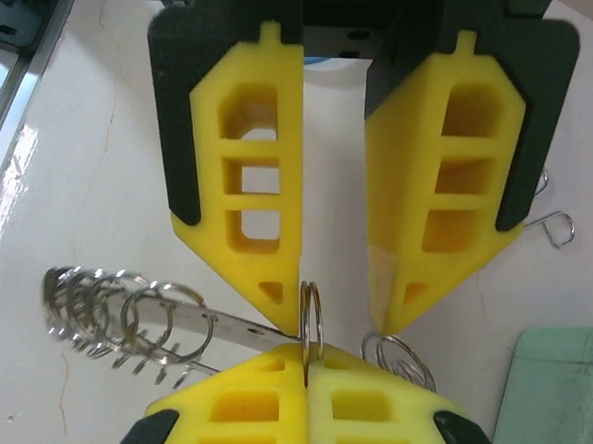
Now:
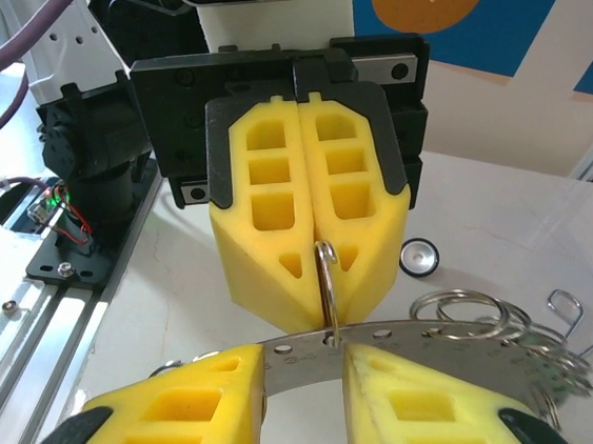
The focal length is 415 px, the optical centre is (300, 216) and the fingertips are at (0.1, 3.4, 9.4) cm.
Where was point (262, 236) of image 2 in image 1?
[239, 259]
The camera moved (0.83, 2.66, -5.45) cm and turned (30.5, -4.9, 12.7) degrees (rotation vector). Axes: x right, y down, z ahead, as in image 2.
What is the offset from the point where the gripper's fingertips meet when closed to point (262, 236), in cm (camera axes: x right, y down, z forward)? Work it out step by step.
In image 1: (239, 259)
Lens distortion: small
Without the rotation = (239, 259) rotated by (-30.5, 4.9, -12.7) degrees = (307, 531)
Disparity in y = 531 − 236 = 295 px
Pixels from centre = 531 − 216 = 315 px
Depth = (focal length × move down − pixels from centre × move ahead) / disparity = (415 × 2.66 − 315 × (-5.45)) / 295 = (1103.9 − (-1716.75)) / 295 = 2820.65 / 295 = 9.6 cm
Right of the camera = (x − centre x) × depth / focal length = (262 − 300) × 9.6 / 415 = -0.9 cm
Down from the camera = (y − centre y) × depth / focal length = (236 − 216) × 9.6 / 415 = 0.5 cm
Offset = (right, down, depth) − fingertips = (-0.9, 0.5, 9.6) − (0.1, 3.4, 9.4) = (-1.0, -2.9, 0.2) cm
If I closed now, would that point be between the fingertips? no
